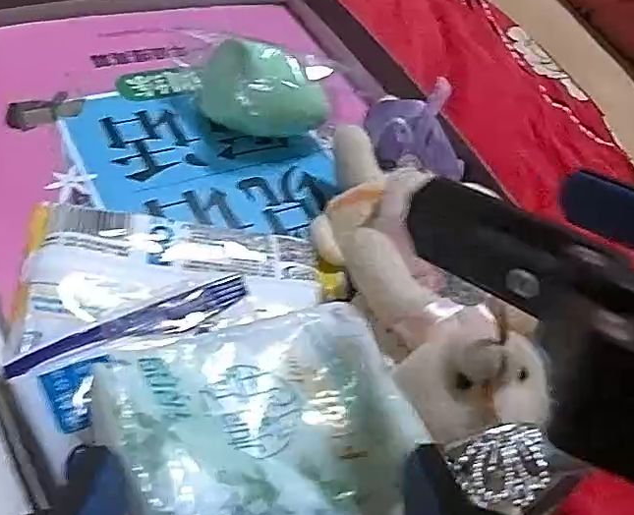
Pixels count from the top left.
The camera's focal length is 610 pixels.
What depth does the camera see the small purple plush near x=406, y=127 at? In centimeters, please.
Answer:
About 24.9 cm
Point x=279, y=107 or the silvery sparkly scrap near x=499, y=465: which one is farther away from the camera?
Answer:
Point x=279, y=107
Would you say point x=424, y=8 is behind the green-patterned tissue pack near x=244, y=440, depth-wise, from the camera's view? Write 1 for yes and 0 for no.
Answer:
1
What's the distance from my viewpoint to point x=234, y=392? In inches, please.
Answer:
About 5.4 in
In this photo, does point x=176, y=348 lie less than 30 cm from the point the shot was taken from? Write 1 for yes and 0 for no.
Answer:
1
